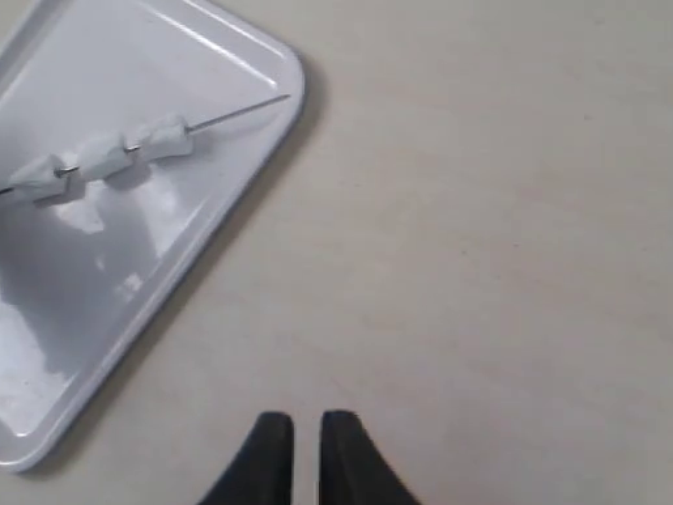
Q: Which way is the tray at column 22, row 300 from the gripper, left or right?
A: The answer is left.
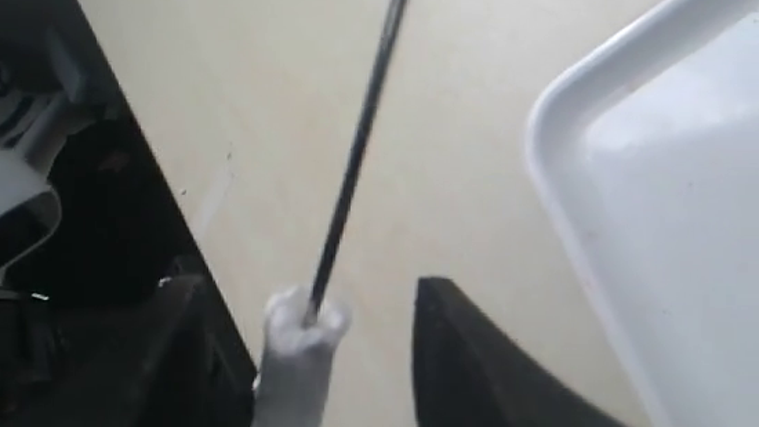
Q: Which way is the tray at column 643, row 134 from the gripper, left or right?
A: The answer is right.
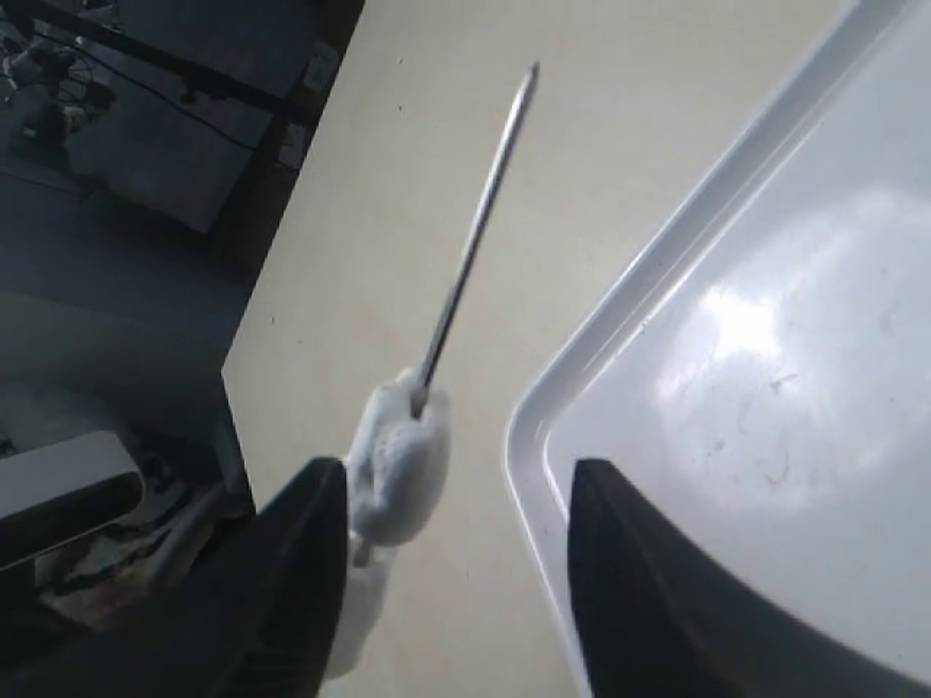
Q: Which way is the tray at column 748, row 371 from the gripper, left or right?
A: The answer is right.
